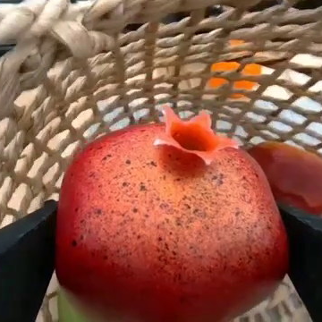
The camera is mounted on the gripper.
<question>How far are the pincers' tips from the red pomegranate at (171,225)?</question>
<answer>3.3cm</answer>
